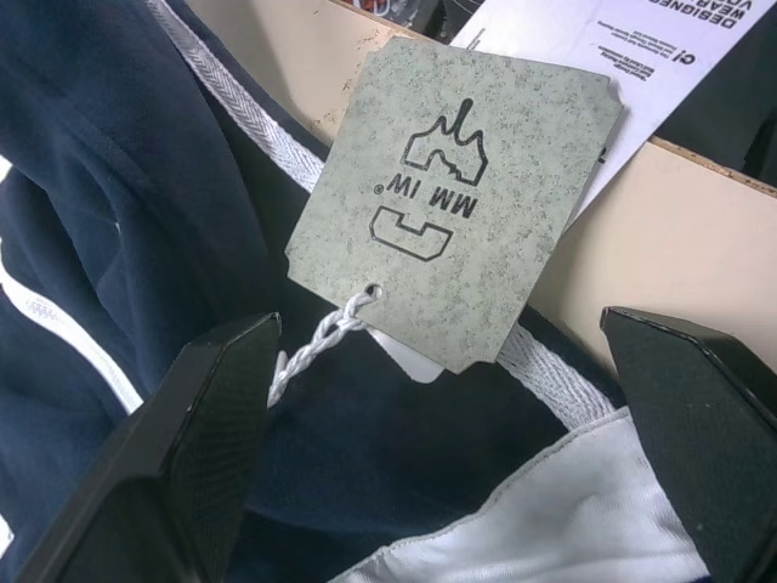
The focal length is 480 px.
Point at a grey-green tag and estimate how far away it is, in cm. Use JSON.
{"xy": [465, 152], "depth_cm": 11.1}
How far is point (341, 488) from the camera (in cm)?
12.0
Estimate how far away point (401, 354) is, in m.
0.12
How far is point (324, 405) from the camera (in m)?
0.12
